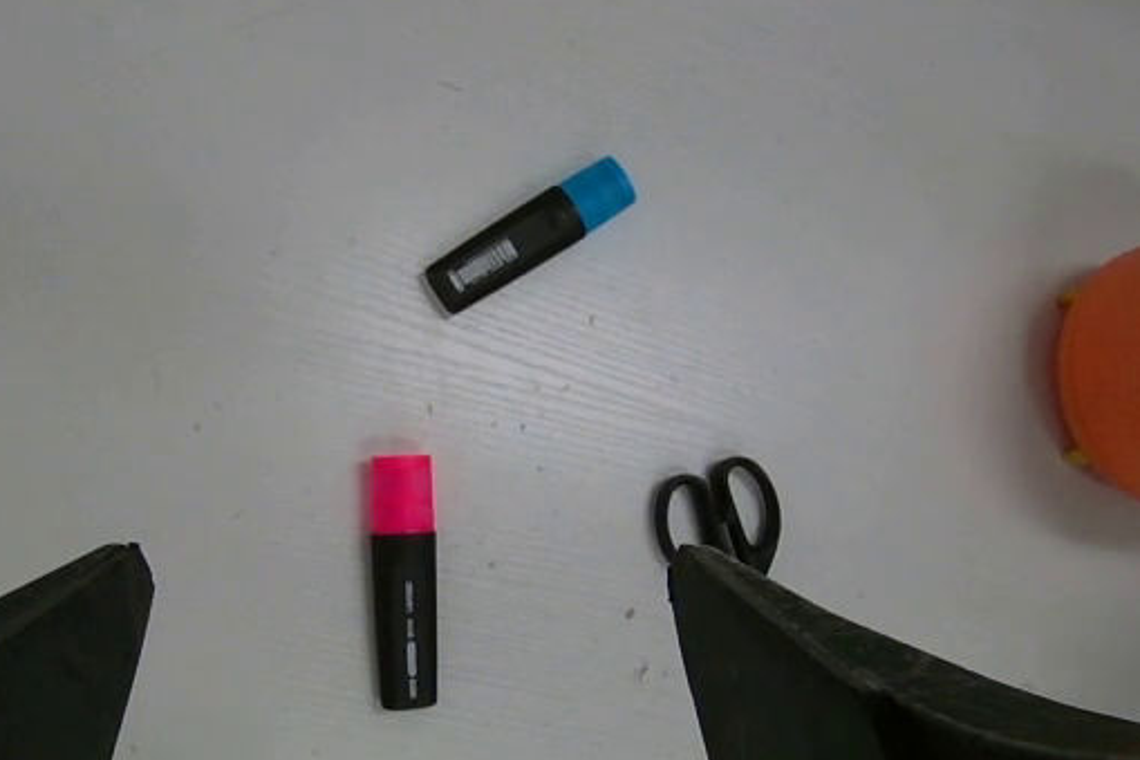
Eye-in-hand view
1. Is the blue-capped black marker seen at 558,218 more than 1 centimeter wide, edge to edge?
yep
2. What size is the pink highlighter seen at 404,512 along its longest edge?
10 centimeters
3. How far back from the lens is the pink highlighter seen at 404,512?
36 centimeters
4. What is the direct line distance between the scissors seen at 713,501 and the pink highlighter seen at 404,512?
15 centimeters
